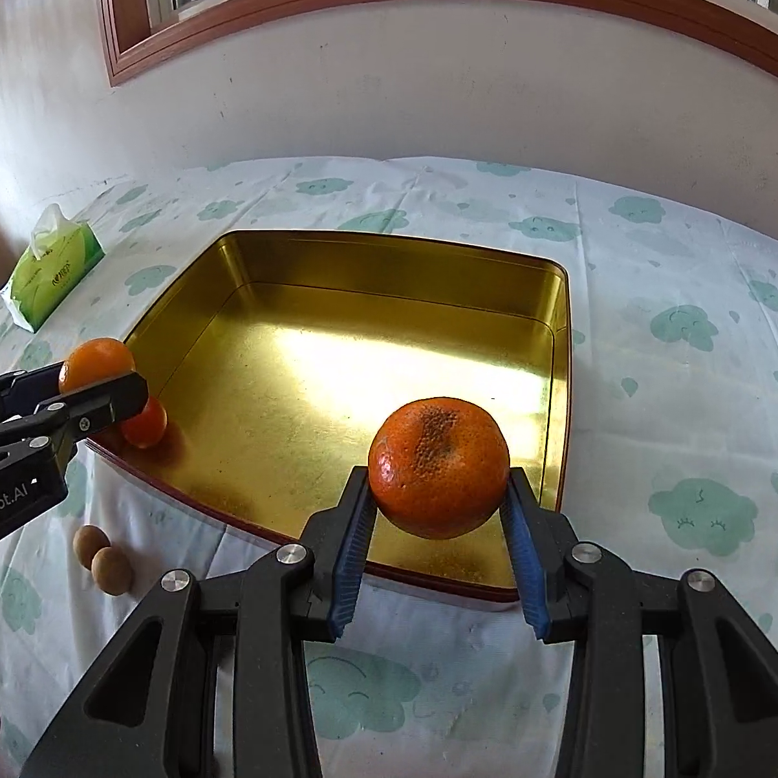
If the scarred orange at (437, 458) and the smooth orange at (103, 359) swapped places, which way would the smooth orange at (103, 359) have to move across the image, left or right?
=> Right
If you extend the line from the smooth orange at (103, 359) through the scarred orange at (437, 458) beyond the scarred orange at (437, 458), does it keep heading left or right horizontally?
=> Right
